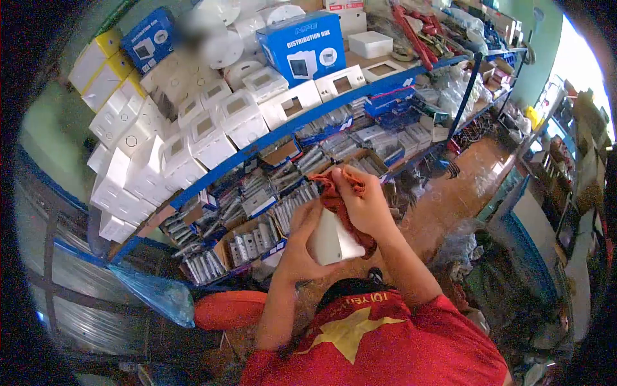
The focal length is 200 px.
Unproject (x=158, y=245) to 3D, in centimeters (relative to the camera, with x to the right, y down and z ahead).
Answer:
(-73.3, 24.0, 66.1)

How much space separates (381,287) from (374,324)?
0.257 m

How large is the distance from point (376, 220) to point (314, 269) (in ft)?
0.403

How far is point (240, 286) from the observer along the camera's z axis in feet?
2.352

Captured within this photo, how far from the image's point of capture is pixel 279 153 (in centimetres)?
80.9

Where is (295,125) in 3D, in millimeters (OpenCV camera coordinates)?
(-47, -136, 384)

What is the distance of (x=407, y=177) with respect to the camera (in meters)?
1.349

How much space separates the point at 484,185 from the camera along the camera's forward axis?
57.54 inches

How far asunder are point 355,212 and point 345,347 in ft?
0.721

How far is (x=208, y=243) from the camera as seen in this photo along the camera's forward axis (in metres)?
0.785

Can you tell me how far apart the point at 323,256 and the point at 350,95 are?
34.1 cm

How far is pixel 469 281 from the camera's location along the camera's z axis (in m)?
0.809

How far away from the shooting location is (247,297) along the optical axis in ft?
2.302

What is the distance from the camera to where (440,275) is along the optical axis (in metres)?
0.919

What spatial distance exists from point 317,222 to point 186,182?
0.270 m

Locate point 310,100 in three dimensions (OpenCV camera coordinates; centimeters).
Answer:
(-1.5, -18.5, 36.8)

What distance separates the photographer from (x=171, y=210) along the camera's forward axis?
696mm
